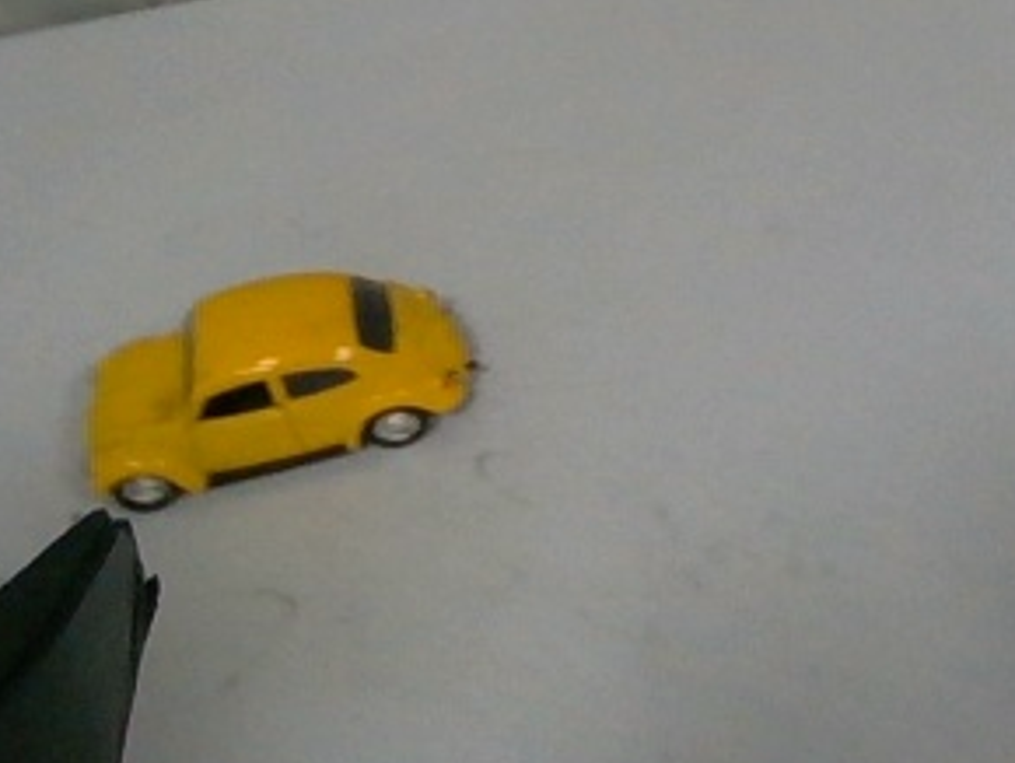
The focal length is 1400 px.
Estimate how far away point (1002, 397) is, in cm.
38.4
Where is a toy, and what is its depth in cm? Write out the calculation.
Pixel: (292, 369)
Opposite edges: (88, 425), (461, 329)
Apparent size = sqrt((461 - 88)**2 + (425 - 329)**2) = 385 px
True size ~ 10.3 cm
Depth = focal length * true size / apparent size = 1400 * 10.3 / 385 = 37.5 cm
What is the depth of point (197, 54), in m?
0.545
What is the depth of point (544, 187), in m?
0.469
